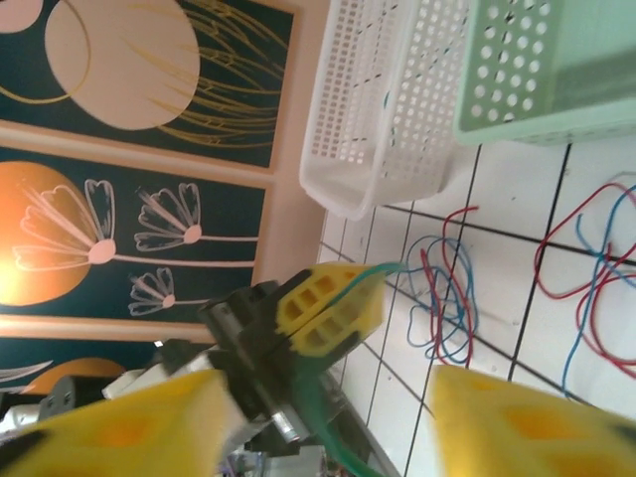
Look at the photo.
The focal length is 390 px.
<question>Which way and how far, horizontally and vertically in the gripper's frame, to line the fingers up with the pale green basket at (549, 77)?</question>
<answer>right 18.2 cm and up 5.2 cm</answer>
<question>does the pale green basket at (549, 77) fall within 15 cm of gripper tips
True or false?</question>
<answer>false</answer>
